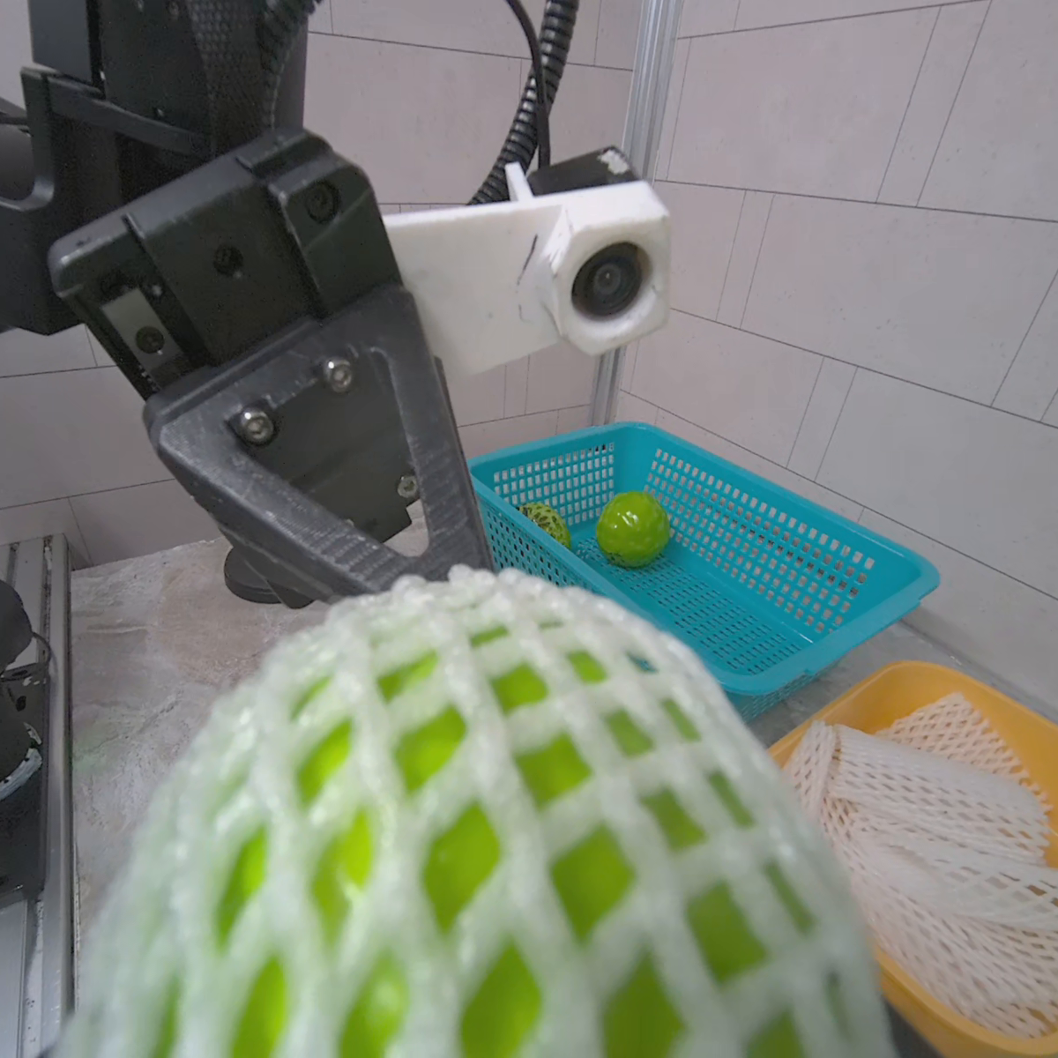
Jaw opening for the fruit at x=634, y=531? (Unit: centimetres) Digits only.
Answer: 7.4
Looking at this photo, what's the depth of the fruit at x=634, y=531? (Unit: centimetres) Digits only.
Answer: 60.5
